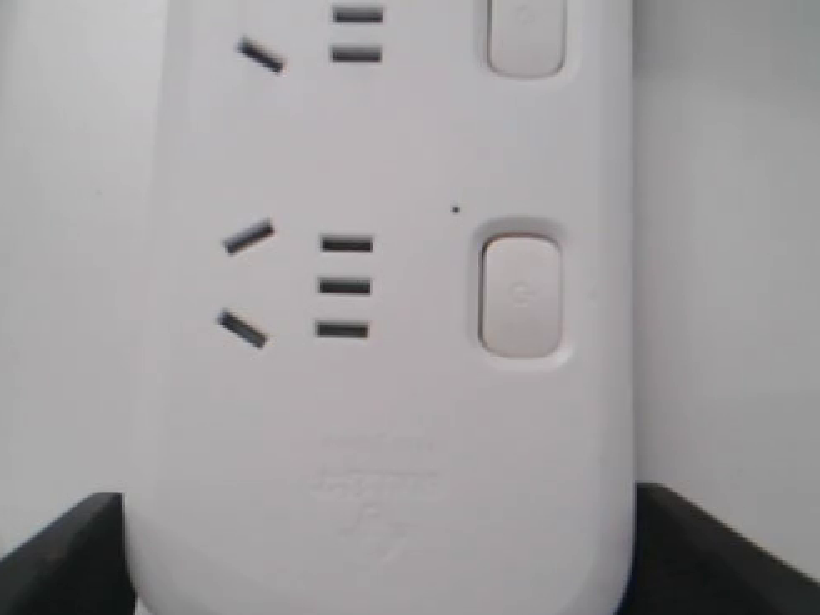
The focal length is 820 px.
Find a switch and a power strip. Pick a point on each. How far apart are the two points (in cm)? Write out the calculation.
Switch: pixel (520, 265), depth: about 11.4 cm
Power strip: pixel (382, 462), depth: about 10.9 cm
Gap in the image plane: about 3.3 cm
Depth gap = 11.4 - 10.9 = 0.5 cm
Distance = sqrt(gap in the image plane^2 + depth gap^2) = sqrt(3.3^2 + 0.5^2) = 3.3 cm
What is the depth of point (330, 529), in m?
0.108
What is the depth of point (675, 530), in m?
0.101
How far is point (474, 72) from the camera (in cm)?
11.8
